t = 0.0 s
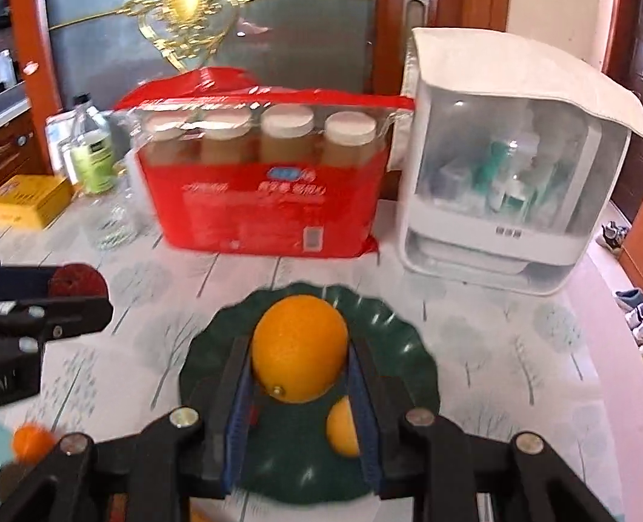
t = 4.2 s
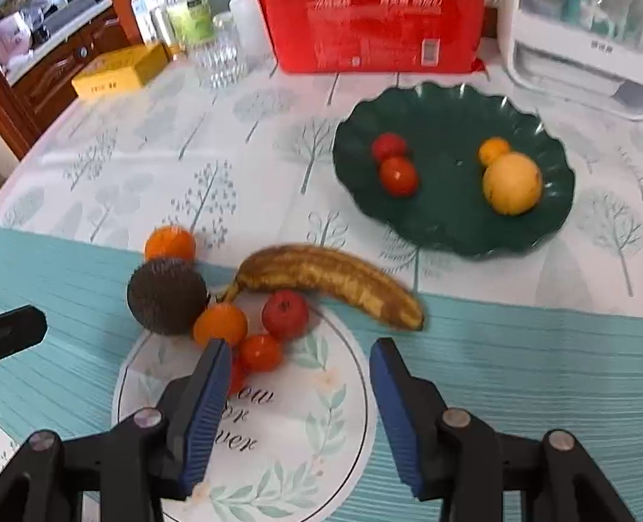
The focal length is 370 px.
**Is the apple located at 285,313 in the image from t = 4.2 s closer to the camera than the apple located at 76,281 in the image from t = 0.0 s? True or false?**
false

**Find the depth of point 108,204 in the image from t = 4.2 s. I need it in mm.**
381

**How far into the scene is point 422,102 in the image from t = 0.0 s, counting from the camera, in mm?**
343

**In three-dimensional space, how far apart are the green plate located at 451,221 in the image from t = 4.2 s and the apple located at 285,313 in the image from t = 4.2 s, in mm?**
161

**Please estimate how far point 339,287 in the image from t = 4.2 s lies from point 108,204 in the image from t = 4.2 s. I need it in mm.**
301

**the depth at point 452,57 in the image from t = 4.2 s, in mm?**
419

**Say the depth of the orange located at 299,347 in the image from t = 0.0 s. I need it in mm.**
105

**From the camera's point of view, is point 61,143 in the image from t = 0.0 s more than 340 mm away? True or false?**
true

